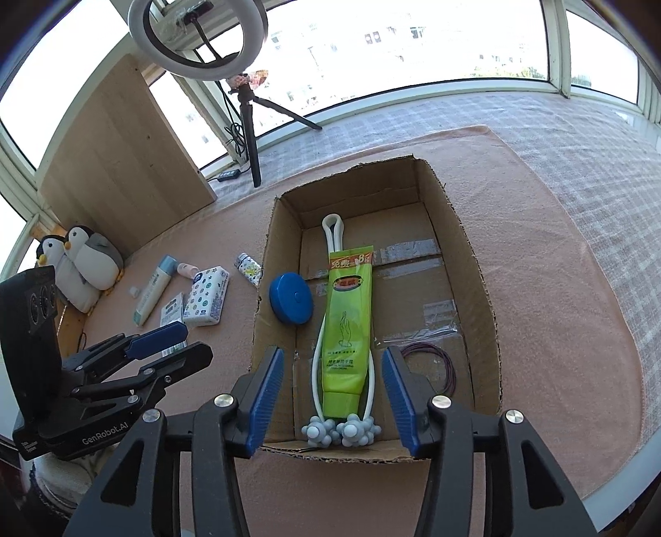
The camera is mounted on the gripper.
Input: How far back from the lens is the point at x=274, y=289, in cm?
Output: 22.4
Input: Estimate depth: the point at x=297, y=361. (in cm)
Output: 23.7
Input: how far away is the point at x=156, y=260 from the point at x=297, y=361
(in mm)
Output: 439
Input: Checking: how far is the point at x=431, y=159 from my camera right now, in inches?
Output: 12.5
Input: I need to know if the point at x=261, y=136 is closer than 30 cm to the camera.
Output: No
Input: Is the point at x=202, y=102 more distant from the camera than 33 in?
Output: No
